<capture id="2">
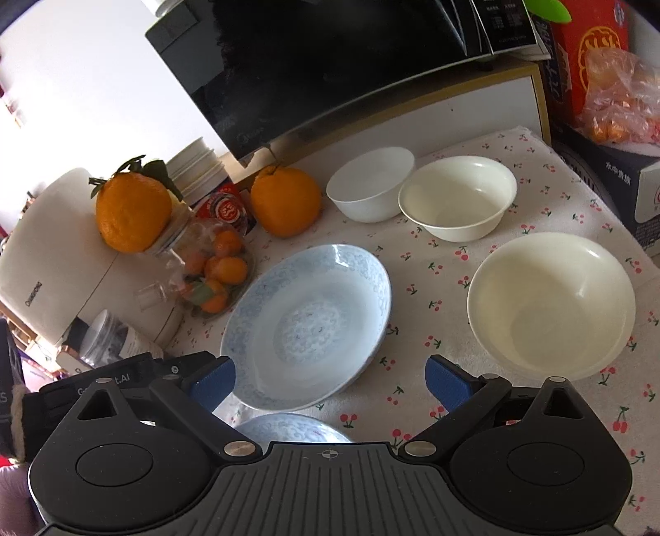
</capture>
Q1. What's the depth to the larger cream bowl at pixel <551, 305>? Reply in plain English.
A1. The larger cream bowl at pixel <551, 305> appears at a camera distance of 183 mm.

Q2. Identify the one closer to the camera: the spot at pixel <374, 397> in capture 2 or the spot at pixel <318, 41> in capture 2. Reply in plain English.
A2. Between the spot at pixel <374, 397> in capture 2 and the spot at pixel <318, 41> in capture 2, the one more in the foreground is the spot at pixel <374, 397> in capture 2.

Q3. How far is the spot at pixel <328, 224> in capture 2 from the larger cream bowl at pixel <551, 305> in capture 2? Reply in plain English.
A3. The estimated distance from the larger cream bowl at pixel <551, 305> in capture 2 to the spot at pixel <328, 224> in capture 2 is 279 mm.

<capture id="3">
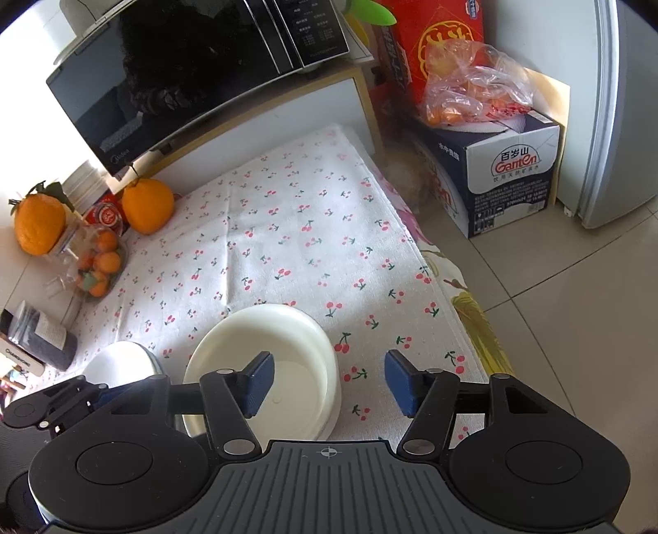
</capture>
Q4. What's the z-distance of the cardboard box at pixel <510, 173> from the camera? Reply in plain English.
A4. In this image, the depth of the cardboard box at pixel <510, 173> is roughly 497 mm.

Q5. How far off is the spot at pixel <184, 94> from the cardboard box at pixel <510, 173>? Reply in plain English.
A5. In the real scene, the cardboard box at pixel <510, 173> and the spot at pixel <184, 94> are separated by 590 mm, point to point.

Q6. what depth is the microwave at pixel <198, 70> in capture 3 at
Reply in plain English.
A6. The range from the camera to the microwave at pixel <198, 70> in capture 3 is 336 mm.

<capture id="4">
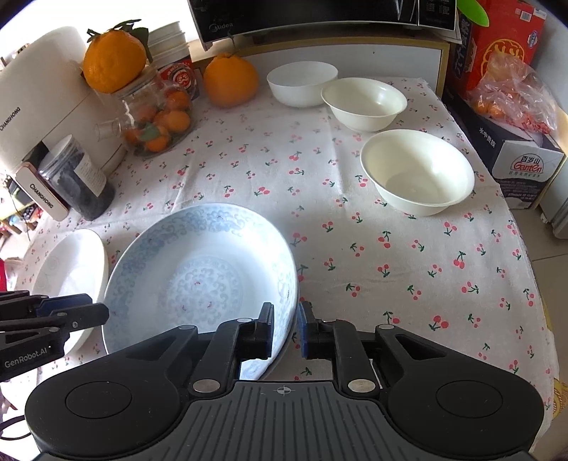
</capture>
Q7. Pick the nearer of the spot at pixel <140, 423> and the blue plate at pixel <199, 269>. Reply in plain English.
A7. In this photo, of the spot at pixel <140, 423> and the blue plate at pixel <199, 269>, the one closer to the camera is the spot at pixel <140, 423>.

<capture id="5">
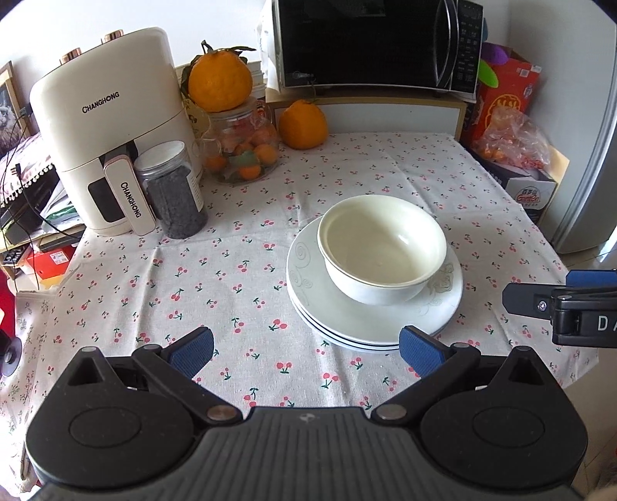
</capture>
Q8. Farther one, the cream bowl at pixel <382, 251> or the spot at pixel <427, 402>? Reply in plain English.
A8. Of the cream bowl at pixel <382, 251> and the spot at pixel <427, 402>, the one sitting further away is the cream bowl at pixel <382, 251>.

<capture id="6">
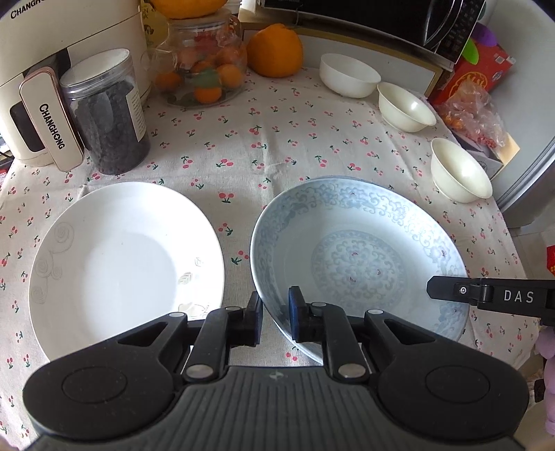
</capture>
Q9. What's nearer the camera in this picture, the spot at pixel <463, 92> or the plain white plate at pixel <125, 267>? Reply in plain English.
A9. When the spot at pixel <463, 92> and the plain white plate at pixel <125, 267> are compared by distance to the camera, the closer is the plain white plate at pixel <125, 267>.

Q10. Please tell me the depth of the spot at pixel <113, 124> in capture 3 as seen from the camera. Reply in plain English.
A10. The range from the camera to the spot at pixel <113, 124> in capture 3 is 343 mm.

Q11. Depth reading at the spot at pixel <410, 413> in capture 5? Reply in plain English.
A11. Relative to the camera, the spot at pixel <410, 413> in capture 5 sits at a depth of 59 mm.

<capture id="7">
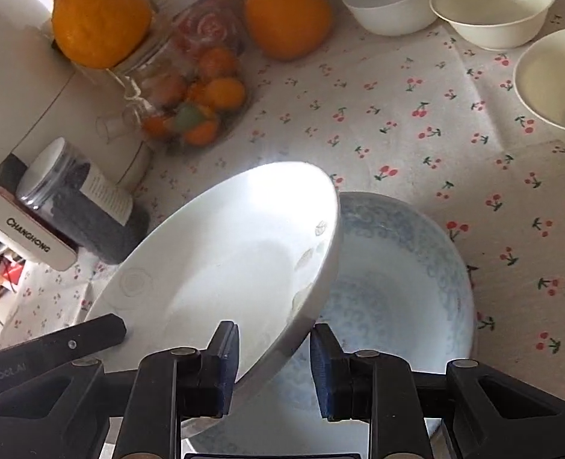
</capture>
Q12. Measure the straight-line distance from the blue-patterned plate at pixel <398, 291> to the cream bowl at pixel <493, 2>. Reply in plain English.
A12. The cream bowl at pixel <493, 2> lies at a distance from the blue-patterned plate at pixel <398, 291> of about 296 mm.

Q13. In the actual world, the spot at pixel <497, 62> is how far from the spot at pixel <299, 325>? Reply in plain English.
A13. The segment joining the spot at pixel <497, 62> and the spot at pixel <299, 325> has a length of 302 mm.

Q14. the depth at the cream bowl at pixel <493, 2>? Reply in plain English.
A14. From the lens, the cream bowl at pixel <493, 2> is about 341 mm away.

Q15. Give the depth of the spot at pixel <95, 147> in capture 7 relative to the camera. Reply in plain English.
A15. From the lens, the spot at pixel <95, 147> in capture 7 is about 416 mm away.

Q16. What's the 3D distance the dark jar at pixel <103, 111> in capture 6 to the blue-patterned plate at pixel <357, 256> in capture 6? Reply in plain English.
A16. The direct distance between the dark jar at pixel <103, 111> in capture 6 and the blue-patterned plate at pixel <357, 256> in capture 6 works out to 254 mm.

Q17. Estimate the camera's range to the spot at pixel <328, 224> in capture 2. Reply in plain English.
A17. Looking through the camera, the spot at pixel <328, 224> in capture 2 is about 389 mm away.

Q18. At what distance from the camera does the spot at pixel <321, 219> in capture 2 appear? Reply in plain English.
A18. From the lens, the spot at pixel <321, 219> in capture 2 is about 403 mm away.

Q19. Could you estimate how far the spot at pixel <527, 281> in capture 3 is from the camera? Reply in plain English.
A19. The photo places the spot at pixel <527, 281> in capture 3 at a depth of 521 mm.

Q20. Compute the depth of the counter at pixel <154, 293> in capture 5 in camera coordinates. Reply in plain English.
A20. The counter at pixel <154, 293> in capture 5 is at a depth of 307 mm.

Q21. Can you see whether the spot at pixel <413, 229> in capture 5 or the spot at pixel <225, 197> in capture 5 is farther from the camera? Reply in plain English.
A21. Of the spot at pixel <413, 229> in capture 5 and the spot at pixel <225, 197> in capture 5, the more distant from the viewpoint is the spot at pixel <225, 197> in capture 5.

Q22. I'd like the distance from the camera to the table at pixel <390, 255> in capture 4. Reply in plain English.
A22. From where the picture was taken, the table at pixel <390, 255> in capture 4 is about 219 mm away.

